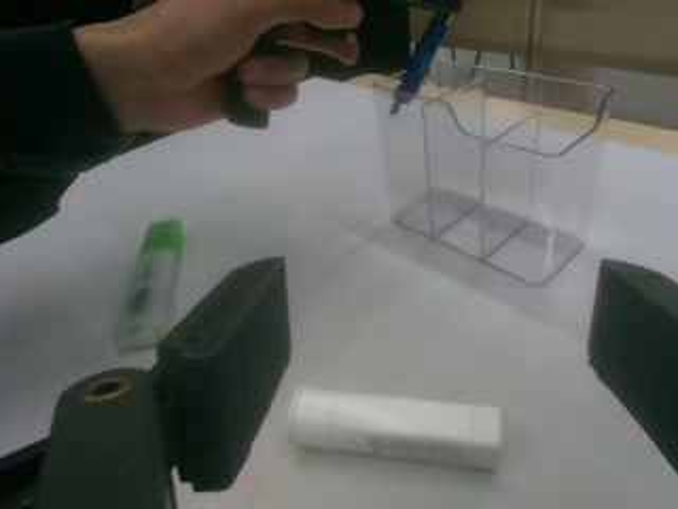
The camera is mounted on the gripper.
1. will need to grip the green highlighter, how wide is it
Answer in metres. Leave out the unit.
0.026
